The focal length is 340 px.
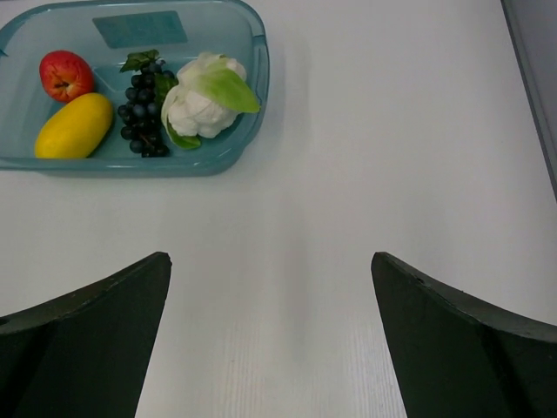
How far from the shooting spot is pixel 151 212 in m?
0.429

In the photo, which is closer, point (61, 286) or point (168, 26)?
point (61, 286)

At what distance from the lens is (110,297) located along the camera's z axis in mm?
95

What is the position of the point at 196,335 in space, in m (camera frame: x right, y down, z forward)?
(-0.090, 0.135, 0.372)

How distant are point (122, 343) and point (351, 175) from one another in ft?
1.173

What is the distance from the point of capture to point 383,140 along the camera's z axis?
43.4 centimetres

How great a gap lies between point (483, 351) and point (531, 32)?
1.868 ft

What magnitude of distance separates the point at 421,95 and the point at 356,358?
34.2cm

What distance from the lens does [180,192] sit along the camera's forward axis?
43.5 centimetres

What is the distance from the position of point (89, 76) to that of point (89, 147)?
113mm

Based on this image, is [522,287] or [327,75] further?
[327,75]

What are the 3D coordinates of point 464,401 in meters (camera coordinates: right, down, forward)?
(0.043, 0.044, 0.078)

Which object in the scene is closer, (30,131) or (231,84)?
(231,84)

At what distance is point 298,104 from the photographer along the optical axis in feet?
1.527

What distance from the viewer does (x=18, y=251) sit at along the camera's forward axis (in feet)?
1.400

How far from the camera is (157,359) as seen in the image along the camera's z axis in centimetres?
36.7

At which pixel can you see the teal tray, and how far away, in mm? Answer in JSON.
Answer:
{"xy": [261, 61], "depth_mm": 397}

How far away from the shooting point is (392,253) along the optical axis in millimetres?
384
